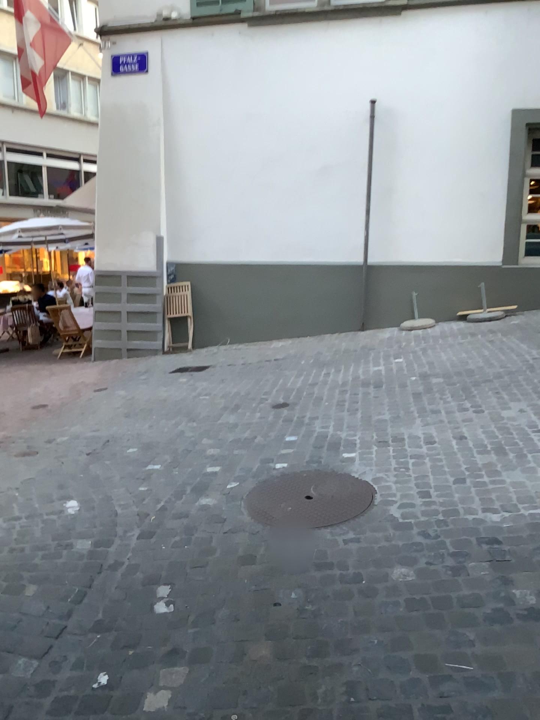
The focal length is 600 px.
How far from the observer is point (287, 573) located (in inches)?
97.4

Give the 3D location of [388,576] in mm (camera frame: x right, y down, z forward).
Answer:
(475, 895, 2387)

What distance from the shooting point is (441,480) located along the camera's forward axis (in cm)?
319

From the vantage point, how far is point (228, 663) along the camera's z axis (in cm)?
199

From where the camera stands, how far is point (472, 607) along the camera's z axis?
2150 millimetres

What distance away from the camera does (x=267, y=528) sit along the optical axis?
2.89 metres

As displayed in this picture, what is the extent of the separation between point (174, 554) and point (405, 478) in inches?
52.2

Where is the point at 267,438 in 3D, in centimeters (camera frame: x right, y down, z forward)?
(-1, 61, 422)

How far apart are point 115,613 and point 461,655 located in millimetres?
1270

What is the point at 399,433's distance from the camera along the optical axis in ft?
13.1

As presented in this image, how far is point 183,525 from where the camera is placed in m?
2.99

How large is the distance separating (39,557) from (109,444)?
1.72 metres

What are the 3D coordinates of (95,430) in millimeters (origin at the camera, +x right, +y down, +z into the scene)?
(-1392, 628, 4812)

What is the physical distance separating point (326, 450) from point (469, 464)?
909 millimetres

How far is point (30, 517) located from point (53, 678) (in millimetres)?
1240

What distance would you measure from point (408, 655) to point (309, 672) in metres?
0.32

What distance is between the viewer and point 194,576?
8.27ft

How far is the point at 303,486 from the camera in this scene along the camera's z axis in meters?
3.35
